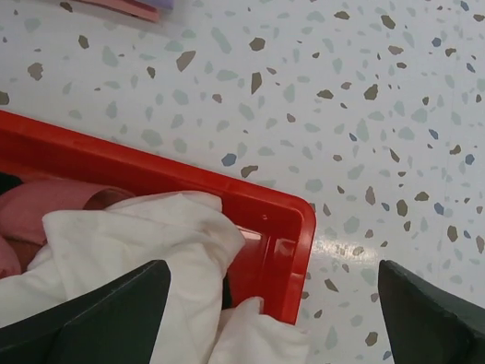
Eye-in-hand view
Q: In terms of the image's left and right, which way does the white cloth at pixel column 180, row 228 go to reach the red plastic tray at pixel column 277, row 220?
A: right
Q: would the gripper's fingertips end up beyond the white cloth at pixel column 180, row 228 after going 20 centimetres forward?
A: Yes
Q: do the fingertips undershoot the red plastic tray at pixel column 277, row 220 when the gripper goes 30 centimetres forward?
A: No
